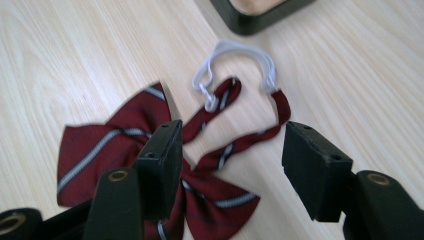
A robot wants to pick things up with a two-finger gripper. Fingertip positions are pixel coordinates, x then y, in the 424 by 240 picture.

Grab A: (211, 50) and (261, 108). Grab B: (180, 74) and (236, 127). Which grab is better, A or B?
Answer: B

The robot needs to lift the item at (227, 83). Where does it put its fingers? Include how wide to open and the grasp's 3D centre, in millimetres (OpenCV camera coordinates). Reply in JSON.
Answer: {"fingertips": [[185, 82], [233, 119]], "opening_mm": 49, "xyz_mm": [-2, -15, 177]}

